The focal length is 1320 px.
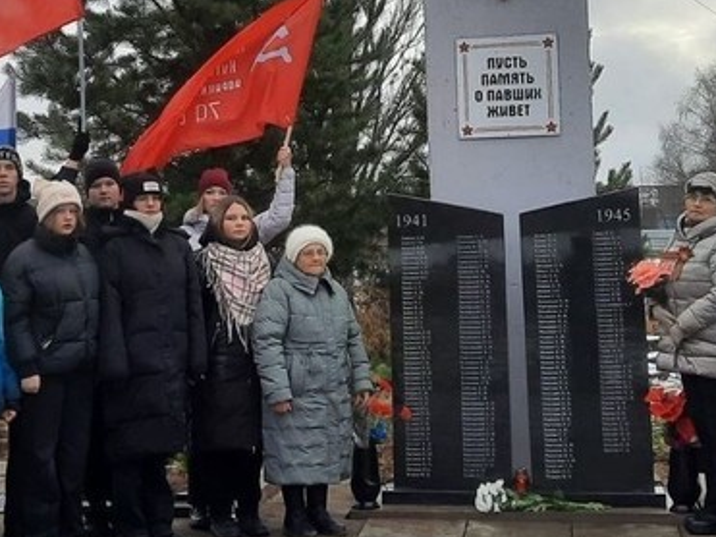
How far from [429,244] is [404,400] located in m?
0.92

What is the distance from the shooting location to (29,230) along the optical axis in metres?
6.89

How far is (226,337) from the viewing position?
6.87m

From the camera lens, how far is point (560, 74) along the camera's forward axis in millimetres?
8087

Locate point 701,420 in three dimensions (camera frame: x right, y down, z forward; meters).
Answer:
(1.78, 0.78, 6.98)

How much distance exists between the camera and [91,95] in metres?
12.1

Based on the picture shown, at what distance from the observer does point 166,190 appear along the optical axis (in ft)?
38.5

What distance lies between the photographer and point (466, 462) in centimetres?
772

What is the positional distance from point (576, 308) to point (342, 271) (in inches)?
201

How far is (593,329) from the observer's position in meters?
7.64

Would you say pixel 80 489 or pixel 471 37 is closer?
pixel 80 489

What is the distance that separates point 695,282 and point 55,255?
3243 millimetres

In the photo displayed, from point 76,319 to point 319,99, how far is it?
6.01 metres

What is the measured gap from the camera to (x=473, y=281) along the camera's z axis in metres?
7.76

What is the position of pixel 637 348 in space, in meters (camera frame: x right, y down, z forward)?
(1.59, 0.45, 7.59)

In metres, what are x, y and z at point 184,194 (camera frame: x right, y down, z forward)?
(-1.53, -0.66, 11.60)

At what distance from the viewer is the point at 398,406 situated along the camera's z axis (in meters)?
7.73

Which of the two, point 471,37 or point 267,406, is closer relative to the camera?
point 267,406

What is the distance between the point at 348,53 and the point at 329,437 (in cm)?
586

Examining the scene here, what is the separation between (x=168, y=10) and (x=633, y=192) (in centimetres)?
602
